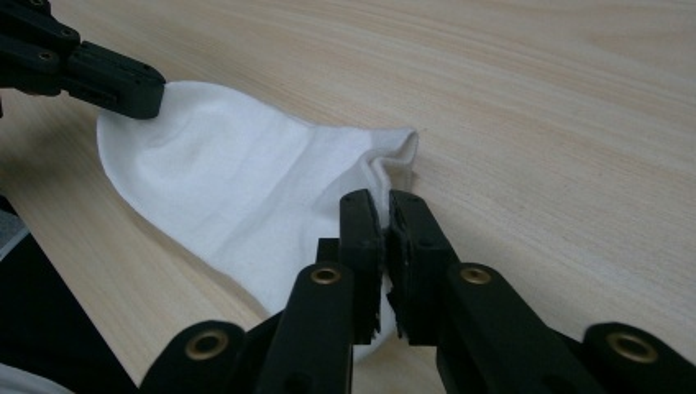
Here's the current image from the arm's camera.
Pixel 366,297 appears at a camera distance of 7.7 cm.
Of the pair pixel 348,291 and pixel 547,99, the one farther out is pixel 547,99.
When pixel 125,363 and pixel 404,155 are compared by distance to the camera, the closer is pixel 404,155.
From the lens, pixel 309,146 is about 17.0 cm away.
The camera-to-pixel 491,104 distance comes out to 16.4 cm.
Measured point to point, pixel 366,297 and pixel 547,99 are 13.4 cm apart.
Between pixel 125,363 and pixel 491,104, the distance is 19.9 cm.
